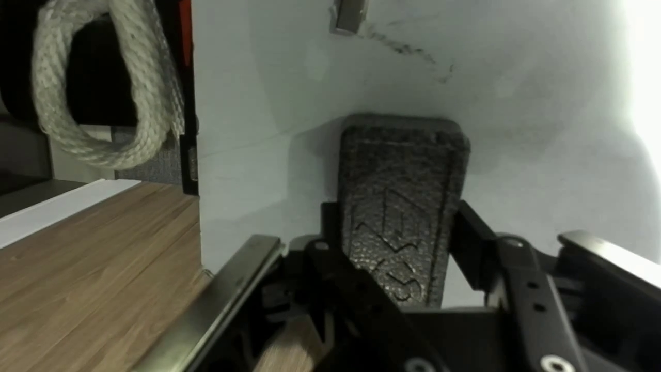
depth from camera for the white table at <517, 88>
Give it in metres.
0.160 m
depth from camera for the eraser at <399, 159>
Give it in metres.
0.153 m
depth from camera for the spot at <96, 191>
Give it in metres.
1.105 m
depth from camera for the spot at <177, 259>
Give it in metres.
0.761 m
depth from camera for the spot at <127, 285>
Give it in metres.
0.664 m
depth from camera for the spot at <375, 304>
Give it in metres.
0.089 m
